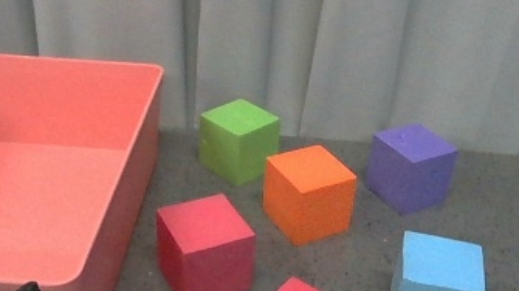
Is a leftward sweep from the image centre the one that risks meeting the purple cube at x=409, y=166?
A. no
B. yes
A.
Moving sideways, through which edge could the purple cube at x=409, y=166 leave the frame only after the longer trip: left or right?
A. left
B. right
A.
